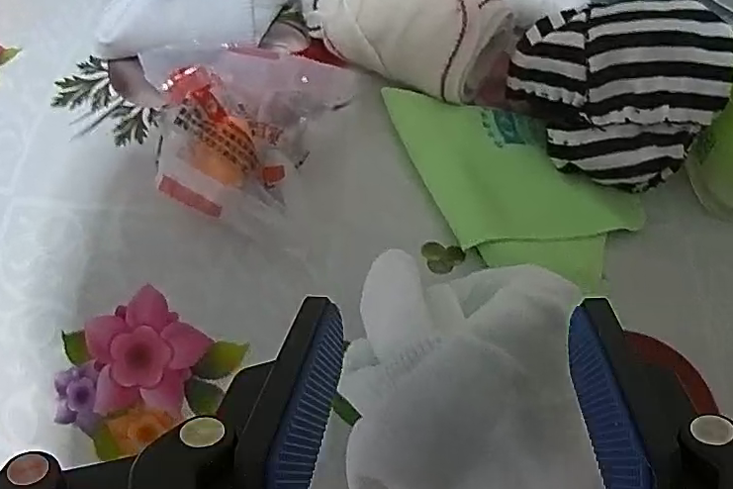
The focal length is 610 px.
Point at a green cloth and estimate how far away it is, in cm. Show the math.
Position in the image: (484, 167)
Edges: (388, 112), (604, 256)
Size in pixels = sqrt((604 - 388)**2 + (256 - 112)**2) = 260 px
Physical size ~ 9.1 cm
Distance = focal length * physical size / size in pixels = 610 * 9.1 / 260 = 21.4 cm
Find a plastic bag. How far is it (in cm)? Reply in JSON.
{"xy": [231, 149], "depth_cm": 17.5}
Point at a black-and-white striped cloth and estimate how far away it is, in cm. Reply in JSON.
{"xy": [627, 82], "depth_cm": 19.5}
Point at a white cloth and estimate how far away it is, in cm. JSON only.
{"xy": [467, 440], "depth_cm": 12.3}
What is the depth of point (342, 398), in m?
0.158
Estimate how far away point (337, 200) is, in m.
0.200
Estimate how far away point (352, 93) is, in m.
0.231
